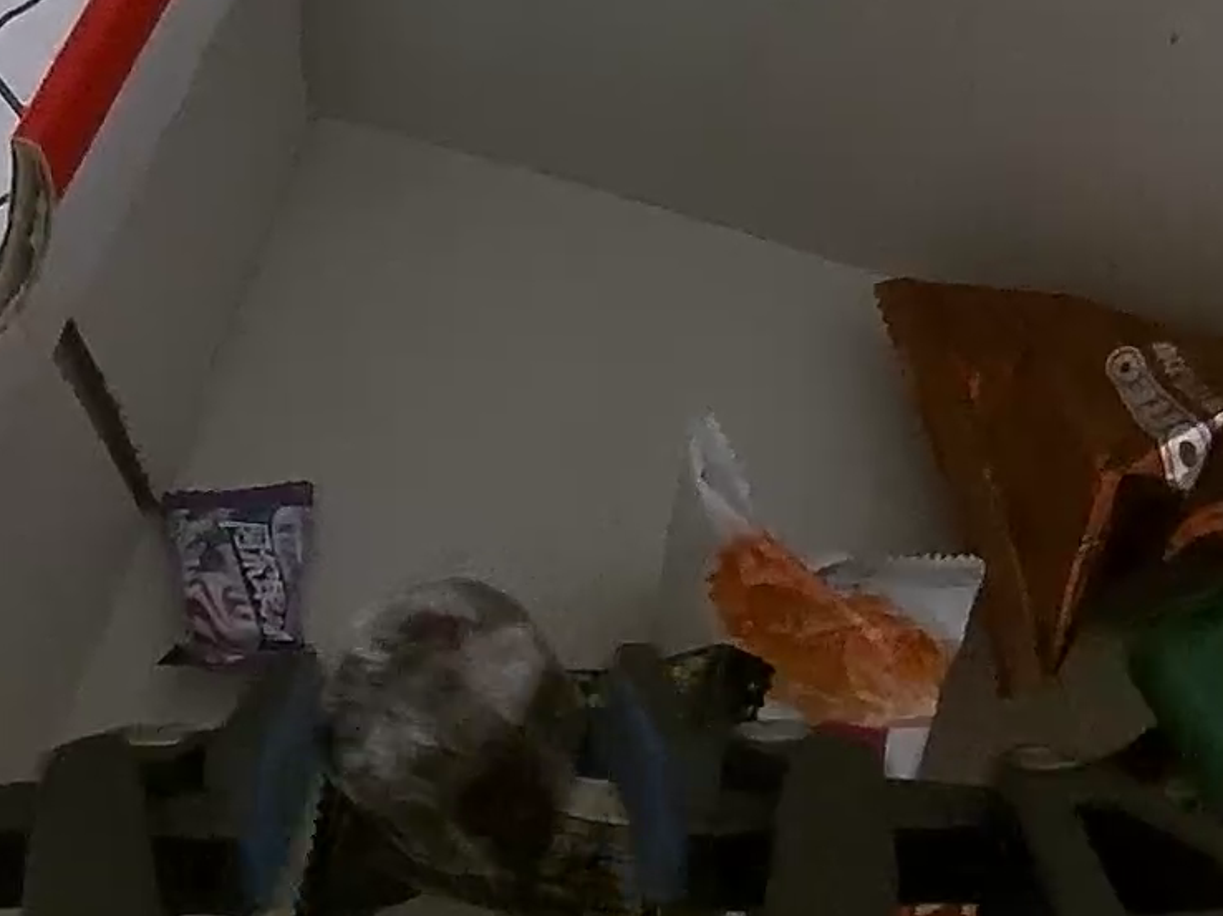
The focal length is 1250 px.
How far does the camera sit from the brown packet located at (1116, 453)? Report lengths in centimeters. A rough figure will do.
Answer:
About 19 cm
how wide would u say the purple packet located at (241, 544) is
Report lengths in centimeters. A rough figure will do.
Answer:
About 2 cm
How far into the scene is the purple packet located at (241, 544), counting from the camera? Report lengths in centimeters. A rough figure will do.
Answer:
About 22 cm
